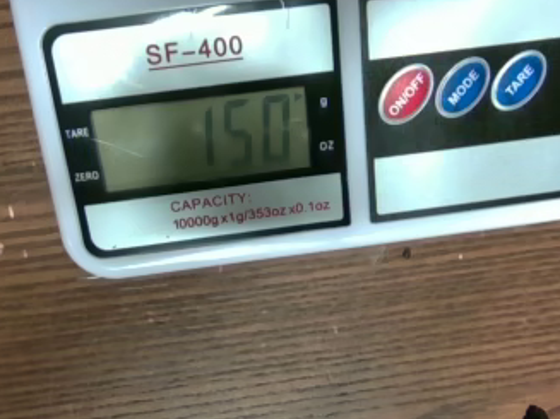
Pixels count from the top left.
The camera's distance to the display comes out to 13.5cm.
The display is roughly 1.9cm across.
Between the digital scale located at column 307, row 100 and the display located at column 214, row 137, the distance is 2.4cm.
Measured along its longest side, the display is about 5.1cm.
